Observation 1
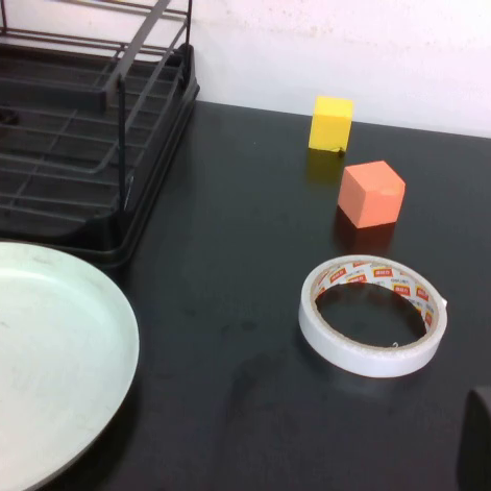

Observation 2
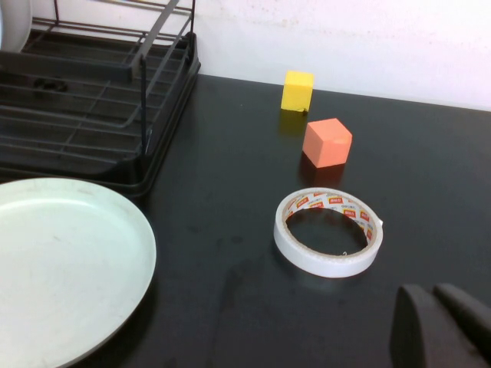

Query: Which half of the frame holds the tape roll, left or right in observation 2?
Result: right
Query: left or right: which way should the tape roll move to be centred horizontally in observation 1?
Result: left
